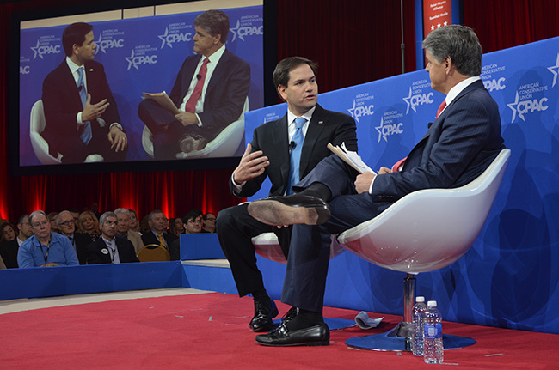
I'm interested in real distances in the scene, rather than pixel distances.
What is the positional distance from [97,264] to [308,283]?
2876mm

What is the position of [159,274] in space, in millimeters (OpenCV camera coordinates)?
(-922, 688, 4793)

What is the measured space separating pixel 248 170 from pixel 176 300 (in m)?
1.63

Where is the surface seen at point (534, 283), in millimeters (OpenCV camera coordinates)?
(937, 363, 2291)

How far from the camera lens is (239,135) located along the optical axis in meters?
7.79

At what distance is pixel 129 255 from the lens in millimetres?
5254

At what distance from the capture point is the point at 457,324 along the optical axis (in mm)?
2553

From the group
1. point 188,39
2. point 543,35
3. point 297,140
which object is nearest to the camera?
point 297,140

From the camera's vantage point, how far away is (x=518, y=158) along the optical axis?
237 centimetres

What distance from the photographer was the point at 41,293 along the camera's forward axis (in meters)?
4.25

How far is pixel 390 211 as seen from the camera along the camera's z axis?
1831mm

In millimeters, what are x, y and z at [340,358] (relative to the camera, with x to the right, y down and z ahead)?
(181, 510, 1831)

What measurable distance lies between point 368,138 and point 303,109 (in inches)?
22.0

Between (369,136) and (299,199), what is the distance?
1301 millimetres

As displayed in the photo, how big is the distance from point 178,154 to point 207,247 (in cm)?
308

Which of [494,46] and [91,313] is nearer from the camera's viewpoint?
[91,313]

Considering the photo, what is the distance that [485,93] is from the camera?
1936mm

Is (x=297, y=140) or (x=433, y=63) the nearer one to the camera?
(x=433, y=63)

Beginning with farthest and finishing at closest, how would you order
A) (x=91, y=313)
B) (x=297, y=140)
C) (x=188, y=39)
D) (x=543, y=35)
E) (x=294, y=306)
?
(x=188, y=39)
(x=543, y=35)
(x=91, y=313)
(x=297, y=140)
(x=294, y=306)

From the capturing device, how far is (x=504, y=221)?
2.41m

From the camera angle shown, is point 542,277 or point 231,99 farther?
point 231,99

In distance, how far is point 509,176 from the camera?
240 cm

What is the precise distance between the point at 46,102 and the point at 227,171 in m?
2.77
